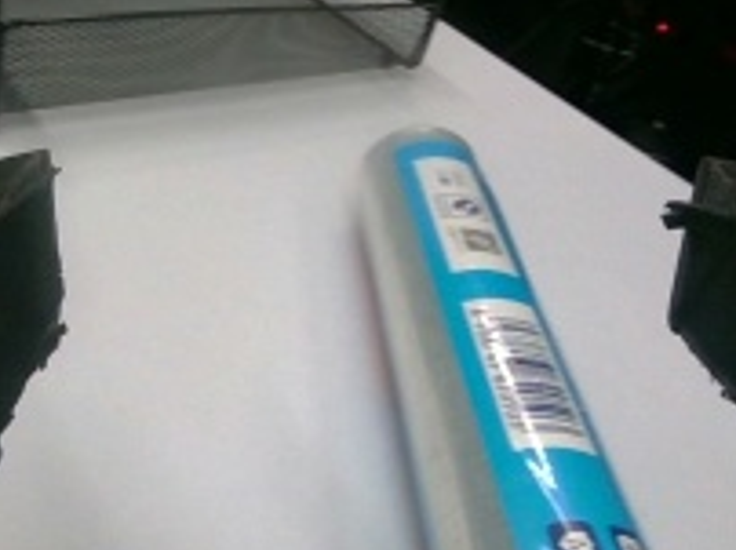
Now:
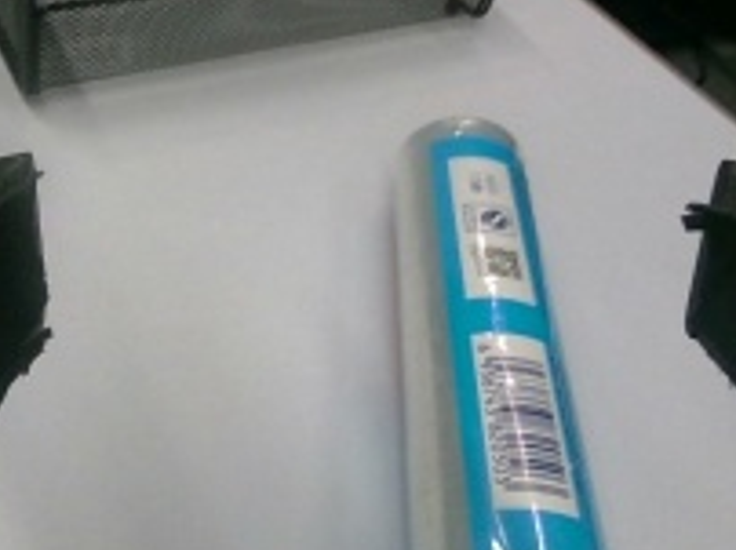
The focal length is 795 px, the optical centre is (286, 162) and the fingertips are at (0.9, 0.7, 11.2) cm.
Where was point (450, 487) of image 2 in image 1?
[463, 440]
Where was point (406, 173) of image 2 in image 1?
[369, 183]
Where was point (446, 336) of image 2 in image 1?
[436, 307]
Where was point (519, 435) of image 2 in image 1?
[524, 383]
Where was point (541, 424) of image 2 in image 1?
[543, 374]
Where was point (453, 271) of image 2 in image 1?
[435, 250]
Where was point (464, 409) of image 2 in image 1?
[466, 367]
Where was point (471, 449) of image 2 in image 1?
[480, 401]
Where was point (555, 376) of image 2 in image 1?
[548, 339]
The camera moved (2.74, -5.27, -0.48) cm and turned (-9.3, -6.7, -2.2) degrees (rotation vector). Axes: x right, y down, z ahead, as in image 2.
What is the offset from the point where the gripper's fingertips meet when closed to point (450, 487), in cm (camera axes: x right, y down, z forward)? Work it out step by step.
Same point in image 1: (463, 440)
Lens distortion: small
Corrected for the turn = (463, 440) rotated by (9.3, 6.7, 2.2) degrees = (545, 316)
Disparity in y = 316 − 487 = -171 px
Pixels from centre = 316 − 162 = 154 px
Depth = (focal length × move down − pixels from centre × move ahead) / disparity = (795 × (-5.27) − 154 × (-0.48)) / (-171) = (-4189.65 − (-73.92)) / (-171) = -4115.73 / (-171) = 24.1 cm
Right of the camera = (x − centre x) × depth / focal length = (450 − 286) × 24.1 / 795 = 5.0 cm
Down from the camera = (y − centre y) × depth / focal length = (487 − 162) × 24.1 / 795 = 9.9 cm
From the fingertips = (right, down, depth) − fingertips = (5.0, 9.9, 24.1) − (0.9, 0.7, 11.2) = (4.1, 9.2, 12.9) cm
If I closed now, would that point be between the fingertips? no
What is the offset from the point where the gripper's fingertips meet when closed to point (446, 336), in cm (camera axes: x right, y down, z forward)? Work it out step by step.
Same point in image 1: (436, 307)
Lens distortion: small
Corrected for the turn = (436, 307) rotated by (9.3, 6.7, 2.2) degrees = (528, 186)
Disparity in y = 186 − 336 = -150 px
Pixels from centre = 186 − 162 = 24 px
Depth = (focal length × move down − pixels from centre × move ahead) / disparity = (795 × (-5.27) − 24 × (-0.48)) / (-150) = (-4189.65 − (-11.52)) / (-150) = -4178.13 / (-150) = 27.9 cm
Right of the camera = (x − centre x) × depth / focal length = (446 − 286) × 27.9 / 795 = 5.6 cm
Down from the camera = (y − centre y) × depth / focal length = (336 − 162) × 27.9 / 795 = 6.1 cm
From the fingertips = (right, down, depth) − fingertips = (5.6, 6.1, 27.9) − (0.9, 0.7, 11.2) = (4.7, 5.4, 16.7) cm
If I closed now, would that point be between the fingertips? no
